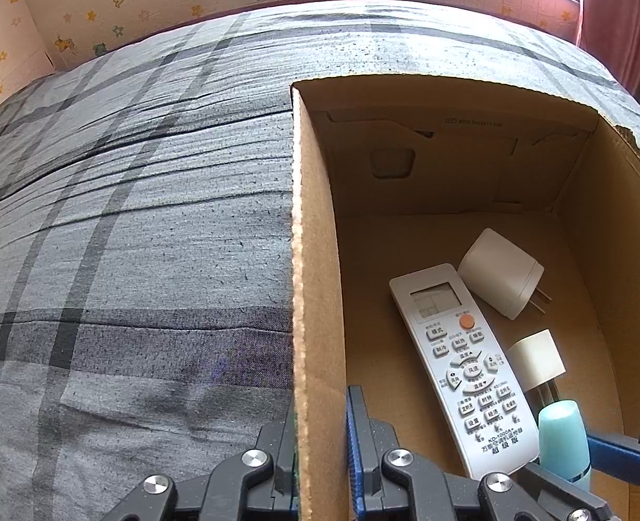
Input: I'd like the distance from the camera to the spot at pixel <545, 404>. Measure in centimetres.
Output: 14.6 cm
Input: Looking at this photo, what's the depth of the spot at pixel <290, 505>? Measure in centimetres.
Output: 5.9 cm
Input: closer to camera: the spot at pixel <273, 383> or the spot at pixel <81, 133>?
Output: the spot at pixel <273, 383>
Input: what is distance of the spot at pixel <311, 396> to the camera
Measure in centimetres.
Output: 7.5 cm
Input: Range to the spot at pixel <356, 328>? Measure in centimetres.
Output: 19.3 cm
Input: I need the actual distance from the spot at pixel <273, 383> to the spot at pixel <311, 396>, not the on-screen one. Measure in centimetres.
Output: 11.2 cm
Input: Distance between the spot at pixel <356, 328> and the spot at pixel <81, 133> please
Measure in centimetres.
Output: 55.7 cm
Input: Find the depth of the spot at pixel <469, 390>. Measure in centimetres.
Output: 14.4 cm
